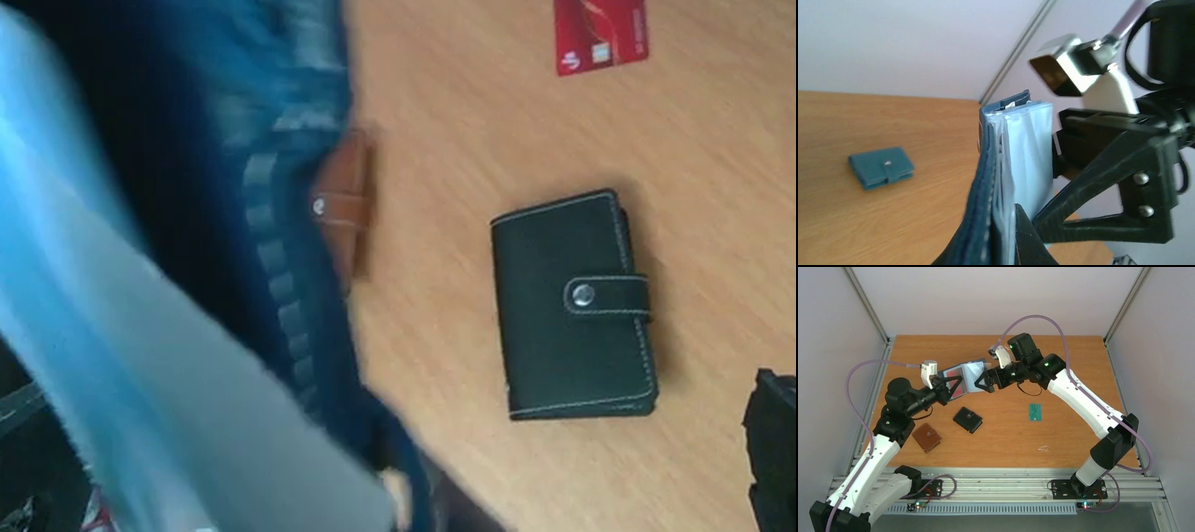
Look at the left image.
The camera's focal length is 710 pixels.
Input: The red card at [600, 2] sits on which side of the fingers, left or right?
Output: Right
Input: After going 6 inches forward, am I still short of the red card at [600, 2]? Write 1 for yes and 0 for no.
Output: 1
